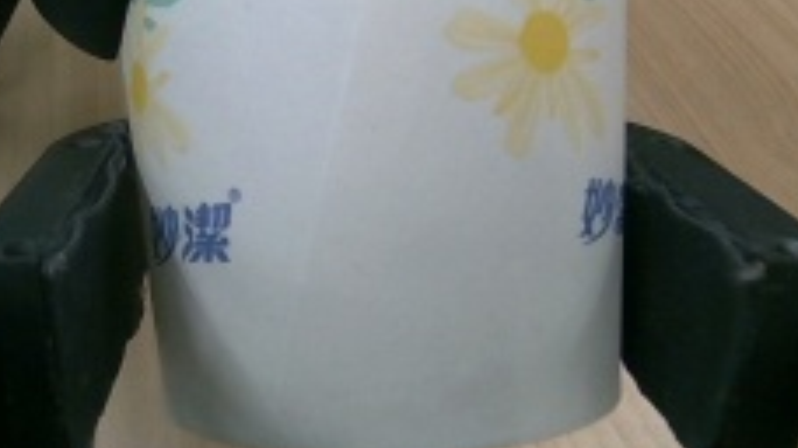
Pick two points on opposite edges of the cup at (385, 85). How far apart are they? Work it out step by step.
Physical size ≈ 5.2 cm
Edge pixels: (127, 85), (624, 85)
Size in pixels = 624 − 127 = 497 px
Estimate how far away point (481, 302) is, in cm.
7.4
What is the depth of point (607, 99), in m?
0.077
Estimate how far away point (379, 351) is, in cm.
7.3
